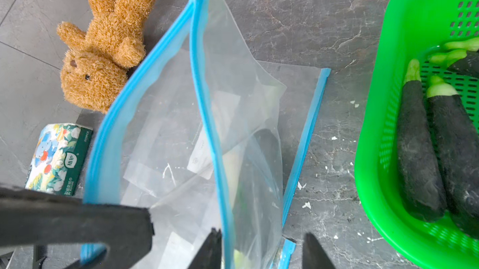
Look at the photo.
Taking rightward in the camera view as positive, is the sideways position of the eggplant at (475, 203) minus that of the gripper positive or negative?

positive

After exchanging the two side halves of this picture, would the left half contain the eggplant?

yes

